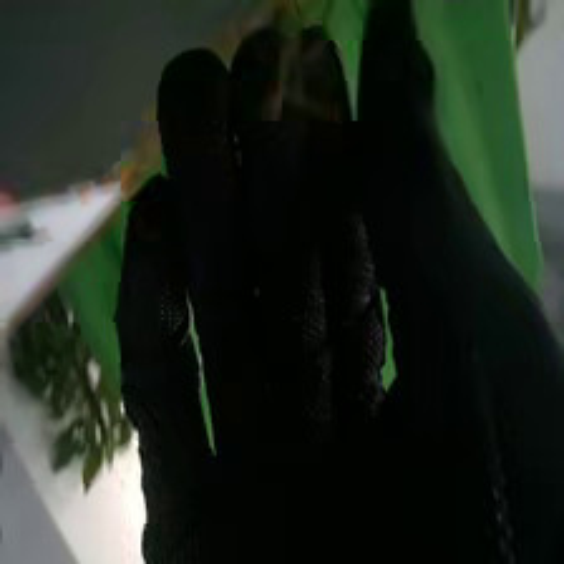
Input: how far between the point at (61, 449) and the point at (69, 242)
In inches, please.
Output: Around 113.5 in.
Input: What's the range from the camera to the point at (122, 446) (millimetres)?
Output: The point at (122, 446) sits about 2859 mm away.
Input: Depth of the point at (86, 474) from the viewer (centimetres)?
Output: Roughly 262.4 cm from the viewpoint.
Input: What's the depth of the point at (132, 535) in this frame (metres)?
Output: 2.968 m.
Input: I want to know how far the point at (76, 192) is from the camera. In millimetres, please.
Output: About 286 mm.
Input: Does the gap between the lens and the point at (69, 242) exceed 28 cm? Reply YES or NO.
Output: YES.
